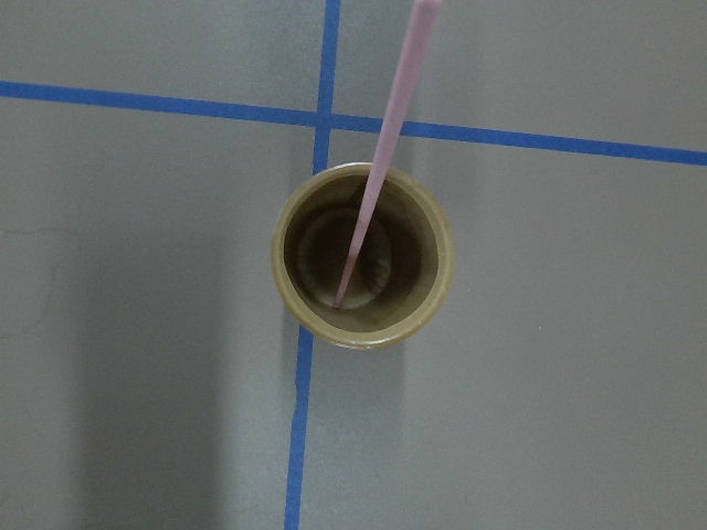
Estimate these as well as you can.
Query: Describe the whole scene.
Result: A brownish-yellow cup sits on a plain grey surface, viewed from above. A thin pink stick reaches down into it from the top of the view. Blue lines cross on the surface, one running roughly up and down and the other from side to side.
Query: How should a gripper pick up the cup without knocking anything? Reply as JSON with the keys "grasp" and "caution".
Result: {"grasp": "Pinch the wall of the cup at the rim, with one finger inside and one outside, on a side away from the stick.", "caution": "Avoid bumping the pink stick that reaches into the cup, and keep the cup upright."}
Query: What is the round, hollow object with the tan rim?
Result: It looks like a cup, seen from above.
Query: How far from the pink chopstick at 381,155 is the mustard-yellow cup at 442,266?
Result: 5.9 centimetres
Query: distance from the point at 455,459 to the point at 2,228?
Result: 34.3 centimetres
